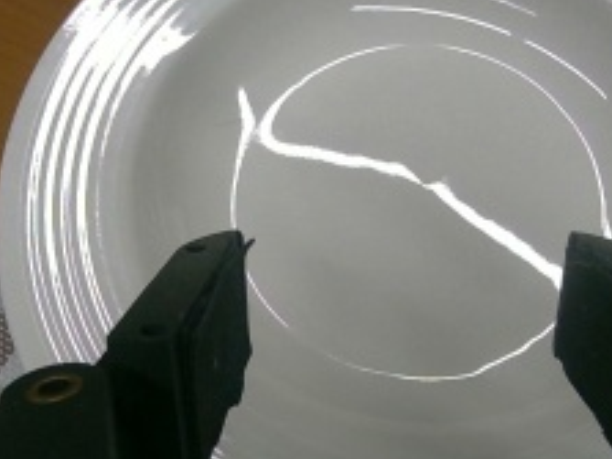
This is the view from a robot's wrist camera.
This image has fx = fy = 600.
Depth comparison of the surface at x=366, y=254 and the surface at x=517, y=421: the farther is the surface at x=366, y=254.
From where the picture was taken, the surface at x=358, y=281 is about 16.7 centimetres away.
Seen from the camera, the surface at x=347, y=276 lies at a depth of 16.8 centimetres.
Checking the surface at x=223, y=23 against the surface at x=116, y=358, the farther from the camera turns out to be the surface at x=223, y=23.
